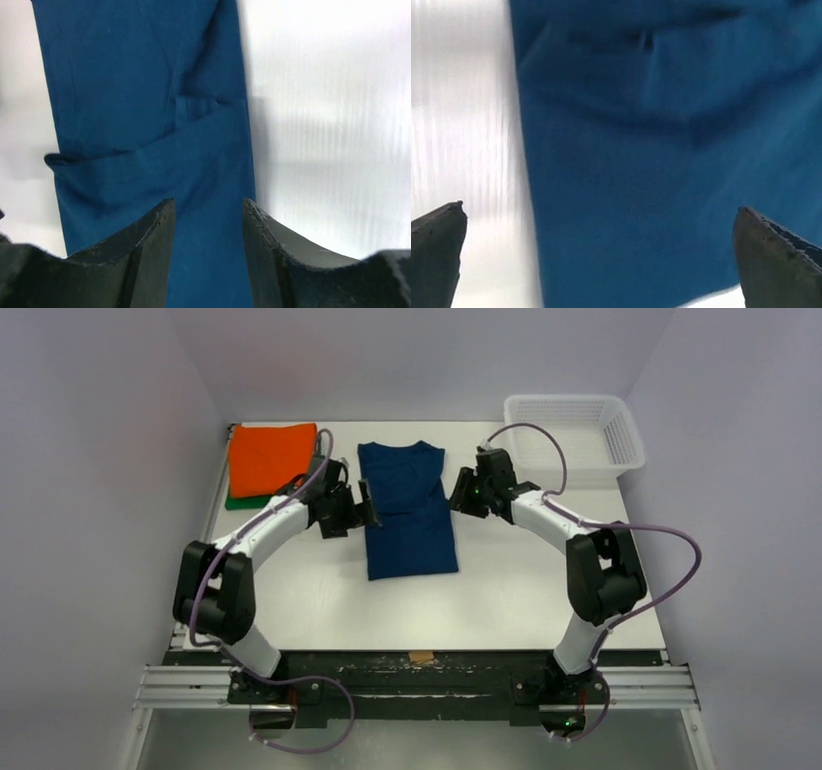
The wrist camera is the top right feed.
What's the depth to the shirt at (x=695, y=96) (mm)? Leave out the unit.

223

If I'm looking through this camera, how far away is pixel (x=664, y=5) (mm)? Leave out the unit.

199

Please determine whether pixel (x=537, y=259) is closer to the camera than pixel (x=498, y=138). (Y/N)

N

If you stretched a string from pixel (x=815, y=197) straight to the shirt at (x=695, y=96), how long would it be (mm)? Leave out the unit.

127

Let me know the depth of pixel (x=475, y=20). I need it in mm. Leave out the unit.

179

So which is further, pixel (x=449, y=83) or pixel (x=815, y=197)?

pixel (x=815, y=197)

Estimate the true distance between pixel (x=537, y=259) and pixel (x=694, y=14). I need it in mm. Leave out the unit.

148

